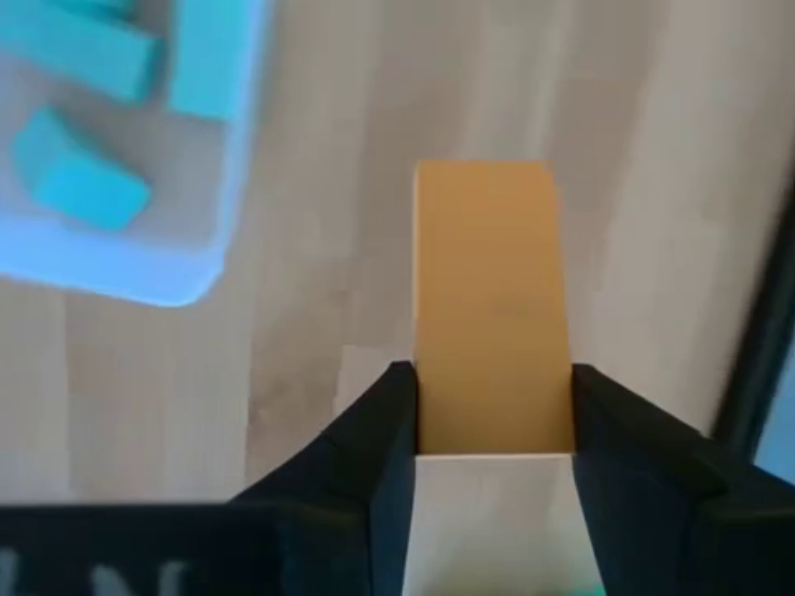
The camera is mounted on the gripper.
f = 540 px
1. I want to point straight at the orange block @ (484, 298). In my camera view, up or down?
up
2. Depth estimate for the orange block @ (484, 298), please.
4.0 in
